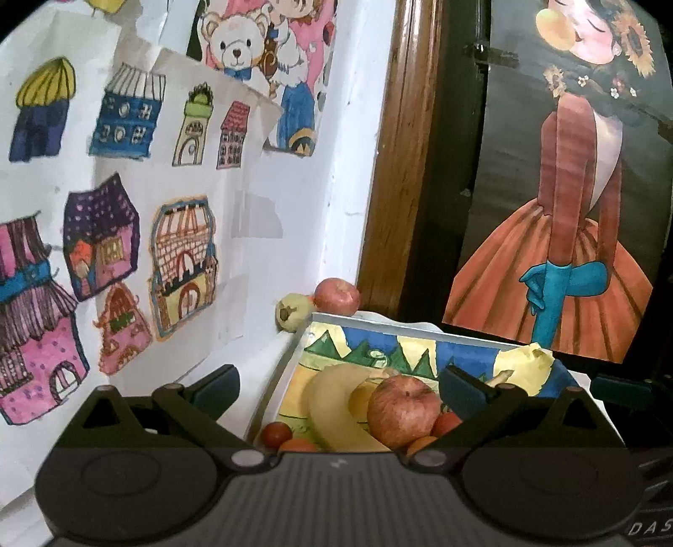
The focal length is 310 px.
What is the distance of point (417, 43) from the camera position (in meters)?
0.368

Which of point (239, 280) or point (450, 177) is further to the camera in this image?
point (450, 177)

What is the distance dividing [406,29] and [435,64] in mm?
81

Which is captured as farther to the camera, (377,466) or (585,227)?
(585,227)

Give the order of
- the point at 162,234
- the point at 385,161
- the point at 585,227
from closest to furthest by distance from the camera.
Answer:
1. the point at 162,234
2. the point at 385,161
3. the point at 585,227

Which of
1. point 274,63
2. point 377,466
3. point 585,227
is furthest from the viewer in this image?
point 585,227

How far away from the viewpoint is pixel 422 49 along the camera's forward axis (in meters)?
0.371

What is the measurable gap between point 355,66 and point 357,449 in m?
0.530

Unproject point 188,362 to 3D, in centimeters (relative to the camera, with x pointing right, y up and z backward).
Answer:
(-13.5, -6.4, -25.2)

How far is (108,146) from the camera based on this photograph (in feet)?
0.414

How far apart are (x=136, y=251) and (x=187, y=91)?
0.388 ft

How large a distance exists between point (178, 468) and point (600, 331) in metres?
0.911

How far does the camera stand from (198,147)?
202 mm

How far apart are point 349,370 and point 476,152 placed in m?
0.555

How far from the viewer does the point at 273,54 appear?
24.2 centimetres

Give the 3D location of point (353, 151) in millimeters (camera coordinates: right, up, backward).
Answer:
(24, 226, -465)

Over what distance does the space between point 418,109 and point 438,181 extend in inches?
9.42

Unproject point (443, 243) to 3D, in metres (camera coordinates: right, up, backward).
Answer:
(0.237, 0.110, -0.669)

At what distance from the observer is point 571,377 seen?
30.6 cm

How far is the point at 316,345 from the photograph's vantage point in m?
0.394

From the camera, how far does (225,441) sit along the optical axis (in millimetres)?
65

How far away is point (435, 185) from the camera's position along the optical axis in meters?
0.633
